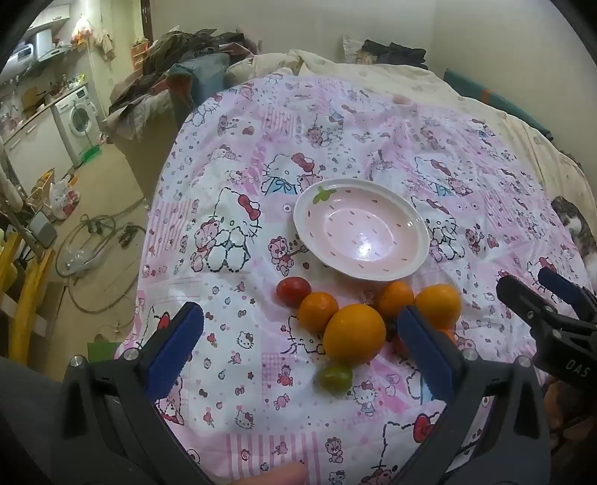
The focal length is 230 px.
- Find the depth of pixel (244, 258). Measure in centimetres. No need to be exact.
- 26 centimetres
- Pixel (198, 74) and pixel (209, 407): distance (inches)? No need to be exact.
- 23 inches
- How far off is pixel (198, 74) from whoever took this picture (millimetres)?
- 372 millimetres
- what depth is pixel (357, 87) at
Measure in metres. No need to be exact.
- 0.73 metres
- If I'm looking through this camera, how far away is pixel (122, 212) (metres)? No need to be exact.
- 1.02 metres
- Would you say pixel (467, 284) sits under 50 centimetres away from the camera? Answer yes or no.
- yes
